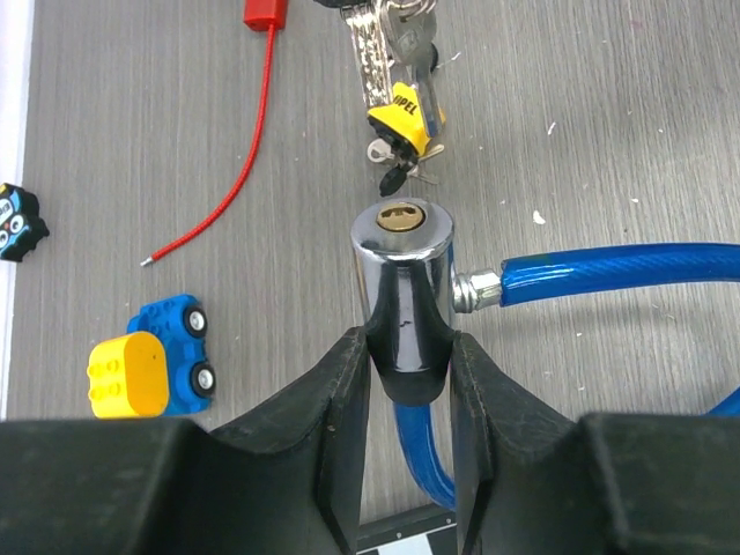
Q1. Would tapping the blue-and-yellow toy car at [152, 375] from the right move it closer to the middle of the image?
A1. No

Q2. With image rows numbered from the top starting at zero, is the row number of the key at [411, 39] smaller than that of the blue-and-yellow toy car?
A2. Yes

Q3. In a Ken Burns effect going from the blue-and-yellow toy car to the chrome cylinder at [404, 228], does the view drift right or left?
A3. Right

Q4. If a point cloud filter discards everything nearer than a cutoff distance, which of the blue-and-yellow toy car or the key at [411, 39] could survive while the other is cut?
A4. The blue-and-yellow toy car

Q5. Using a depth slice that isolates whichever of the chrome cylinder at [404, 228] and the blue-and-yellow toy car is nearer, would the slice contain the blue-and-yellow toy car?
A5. No

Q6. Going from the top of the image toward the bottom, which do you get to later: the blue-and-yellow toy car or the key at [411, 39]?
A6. The blue-and-yellow toy car

